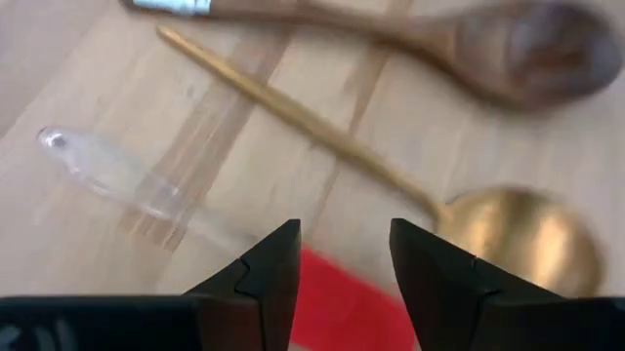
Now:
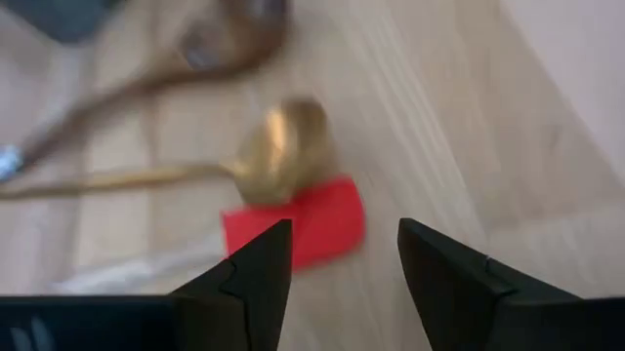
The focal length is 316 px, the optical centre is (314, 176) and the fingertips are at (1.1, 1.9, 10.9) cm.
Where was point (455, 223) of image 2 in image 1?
out of view
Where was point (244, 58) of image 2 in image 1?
[507, 96]
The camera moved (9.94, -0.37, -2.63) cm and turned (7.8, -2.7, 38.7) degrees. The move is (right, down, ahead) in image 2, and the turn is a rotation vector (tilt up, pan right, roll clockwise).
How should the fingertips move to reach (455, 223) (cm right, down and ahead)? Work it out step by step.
Match in image 1: out of view, so can't triangulate
Estimated depth ≈ 12.1 cm
Right of the camera = (x - centre x) × depth / focal length = (455 - 314) × 12.1 / 316 = 5.4 cm
Down from the camera = (y - centre y) × depth / focal length = (223 - 176) × 12.1 / 316 = 1.8 cm
From the fingertips = (right, down, depth) - fingertips = (5.4, 1.8, 12.1) - (1.1, 1.9, 10.9) = (4.3, -0.1, 1.2) cm
If I closed now, would that point be between the fingertips? maybe
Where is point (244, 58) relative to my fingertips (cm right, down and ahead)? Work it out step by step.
Match in image 1: (507, 96)
Lens distortion: small
Corrected for the turn = (507, 96) rotated by (-7.8, 2.7, -38.7) degrees = (439, 32)
Shift in x = 439 - 244 = 195 px
Pixels from centre = 439 - 314 = 125 px
Depth = (focal length × move right - pixels from centre × move ahead) / shift = (316 × 9.94 - 125 × (-2.63)) / 195 = (3141.04 - (-328.75)) / 195 = 3469.79 / 195 = 17.8 cm
Right of the camera = (x - centre x) × depth / focal length = (244 - 314) × 17.8 / 316 = -3.9 cm
Down from the camera = (y - centre y) × depth / focal length = (58 - 176) × 17.8 / 316 = -6.6 cm
From the fingertips = (right, down, depth) - fingertips = (-3.9, -6.6, 17.8) - (1.1, 1.9, 10.9) = (-5.0, -8.5, 6.9) cm
If I closed now, would that point be between the fingertips? no
